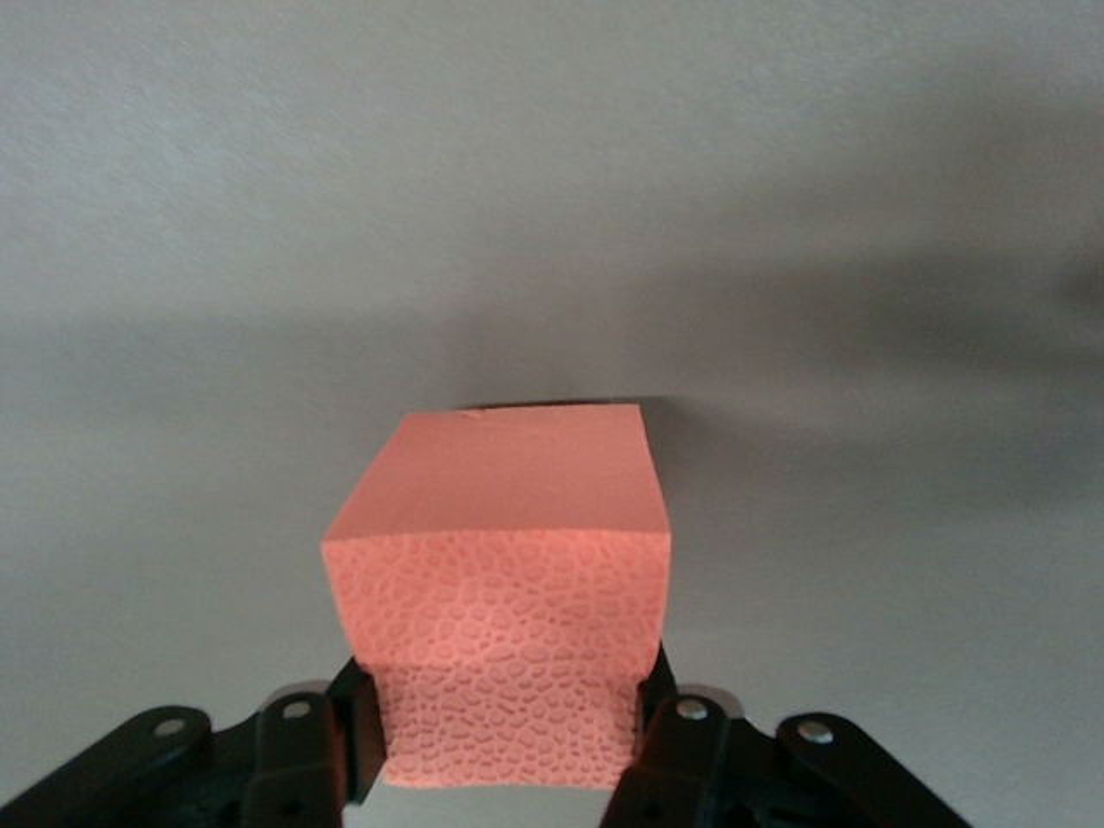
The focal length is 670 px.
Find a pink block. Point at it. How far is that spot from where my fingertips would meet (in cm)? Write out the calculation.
Where the fingertips would meet: at (515, 674), depth ≈ 16.4 cm
Pink block: at (495, 552), depth ≈ 11.3 cm
Ahead = object depth - fingertip depth = 11.3 - 16.4 = -5.1 cm
Right of the fingertips ≈ 0.0 cm
Down from the fingertips ≈ -4.0 cm
Straight-line distance = √(ahead² + right² + down²) = √((-5.1)² + 0.0² + (-4.0)²) = 6.5 cm
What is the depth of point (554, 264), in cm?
17.6
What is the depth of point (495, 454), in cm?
14.2
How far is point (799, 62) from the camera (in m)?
0.161
